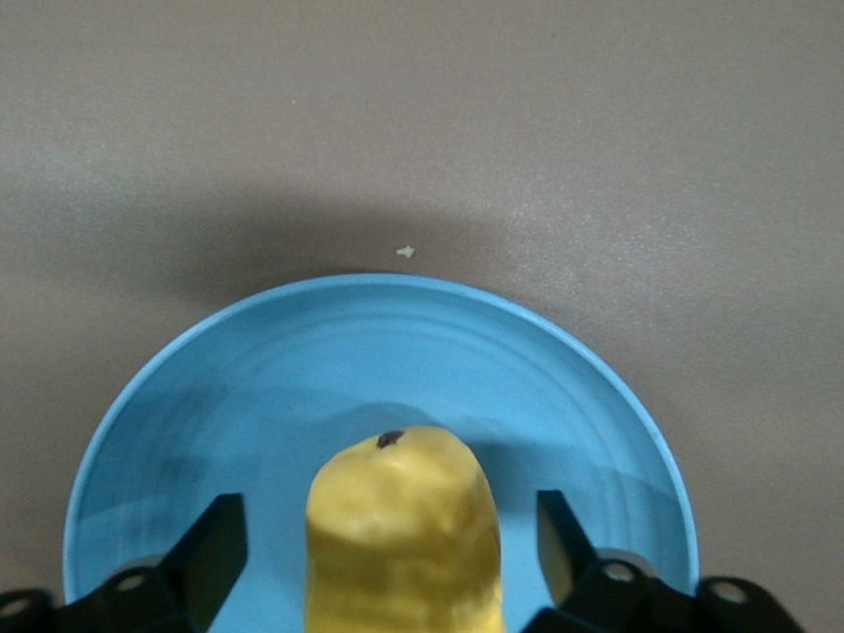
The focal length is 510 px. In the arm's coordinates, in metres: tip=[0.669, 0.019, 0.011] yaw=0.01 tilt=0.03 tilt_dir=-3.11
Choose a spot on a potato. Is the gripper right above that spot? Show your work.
Potato: pixel (402, 533)
Going straight down, the gripper lands at: (391, 504)
Gap right in the picture ≈ 0.006 m
Gap up in the picture ≈ 0.010 m (measured parallel to the ground, though from here the point appears below the landing spot)
Picture right, in the arm's axes = (cos(yaw), sin(yaw)) = (cos(0.01), sin(0.01)) = (1.000, 0.010)
Picture up, in the arm's axes = (-sin(yaw), cos(yaw)) = (-0.010, 1.000)
Move = gap right * picture right + gap up * picture up = 0.006 * (1.000, 0.010) + 0.010 * (-0.010, 1.000) = (0.006, 0.010) m
Goal = tip + move = (0.669, 0.019) + (0.006, 0.010) = (0.675, 0.029) m
Length of the move = sqrt(0.006^2 + 0.010^2) = 0.012 m
Lined up (within 0.02 m)? 0.012 < 0.02, so yes
